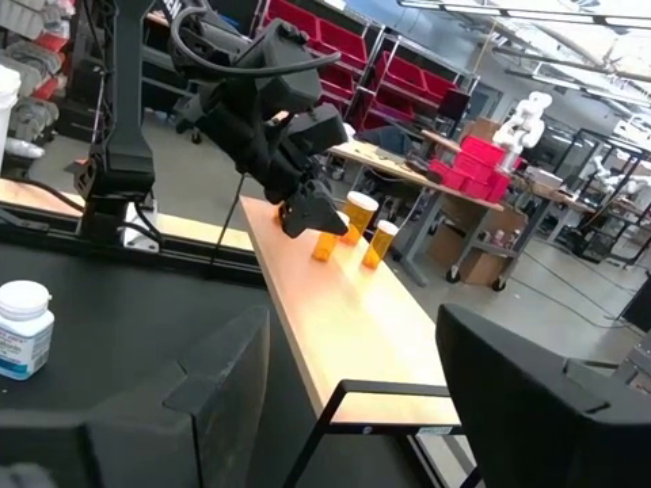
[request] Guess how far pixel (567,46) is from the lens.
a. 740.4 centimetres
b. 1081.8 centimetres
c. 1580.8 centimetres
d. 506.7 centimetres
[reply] d.
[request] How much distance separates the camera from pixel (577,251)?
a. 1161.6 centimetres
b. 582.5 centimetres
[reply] b.
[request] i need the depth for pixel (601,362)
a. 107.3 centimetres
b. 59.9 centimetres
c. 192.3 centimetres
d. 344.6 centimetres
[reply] d.
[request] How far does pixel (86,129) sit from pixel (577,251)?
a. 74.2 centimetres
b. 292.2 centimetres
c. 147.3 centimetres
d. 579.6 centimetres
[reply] d.
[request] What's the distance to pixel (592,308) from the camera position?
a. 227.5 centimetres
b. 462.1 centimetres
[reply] b.
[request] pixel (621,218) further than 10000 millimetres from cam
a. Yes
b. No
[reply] b.
